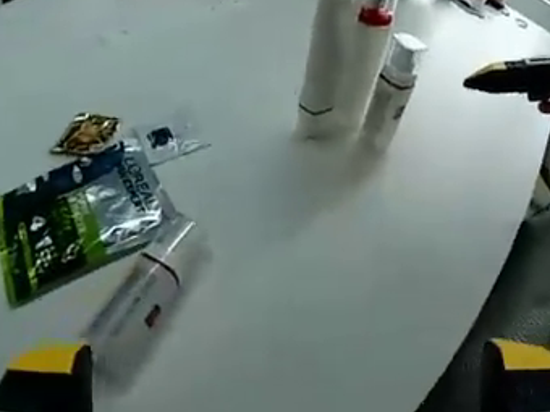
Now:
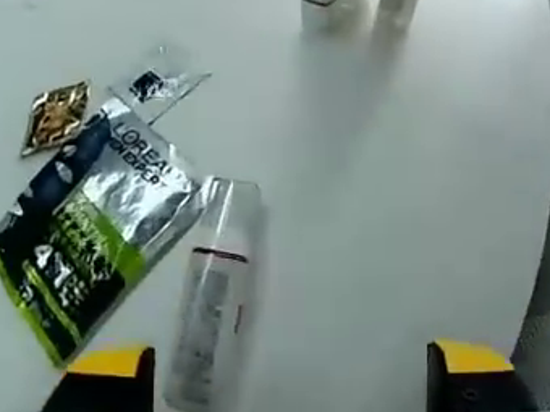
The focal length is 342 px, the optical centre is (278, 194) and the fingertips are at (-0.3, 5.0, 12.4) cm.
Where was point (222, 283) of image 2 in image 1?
[151, 282]
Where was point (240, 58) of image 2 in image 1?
[237, 140]
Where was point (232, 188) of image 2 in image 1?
[189, 227]
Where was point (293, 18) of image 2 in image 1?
[291, 120]
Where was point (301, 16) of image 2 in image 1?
[297, 120]
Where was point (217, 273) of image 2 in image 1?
[153, 276]
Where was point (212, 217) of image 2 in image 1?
[167, 240]
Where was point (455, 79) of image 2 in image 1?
[412, 199]
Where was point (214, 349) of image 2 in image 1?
[123, 324]
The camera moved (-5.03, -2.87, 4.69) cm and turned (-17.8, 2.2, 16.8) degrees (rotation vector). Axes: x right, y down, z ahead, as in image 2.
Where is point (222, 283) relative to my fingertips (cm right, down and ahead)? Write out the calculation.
In image 1: (151, 282)
Lens distortion: too large to triangulate
Depth by eye: about 15.9 cm
Right of the camera: about -2.7 cm
Down from the camera: about 4.3 cm
Offset = (right, down, depth) - fingertips = (-2.7, 4.3, 15.9) - (-0.3, 5.0, 12.4) = (-2.4, -0.7, 3.5) cm
Would closing now pinch that exact spot? no
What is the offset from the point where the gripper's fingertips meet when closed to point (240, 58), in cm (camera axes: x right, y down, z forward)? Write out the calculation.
In image 1: (237, 140)
Lens distortion: small
With the camera's turn undone = (237, 140) rotated by (17.8, -2.2, -16.8) degrees = (187, 41)
Disparity in x = 187 - 240 = -53 px
Pixels from centre = 187 - 278 = -91 px
Depth = (focal length * move right - pixels from centre * move ahead) / disparity = (342 * (-5.03) - (-91) * 4.69) / (-53) = (-1720.26 - (-426.79)) / (-53) = -1293.47 / (-53) = 24.4 cm
Right of the camera: about -2.9 cm
Down from the camera: about -10.2 cm
Offset = (right, down, depth) - fingertips = (-2.9, -10.2, 24.4) - (-0.3, 5.0, 12.4) = (-2.6, -15.2, 12.0) cm
Would closing now pinch that exact spot? no
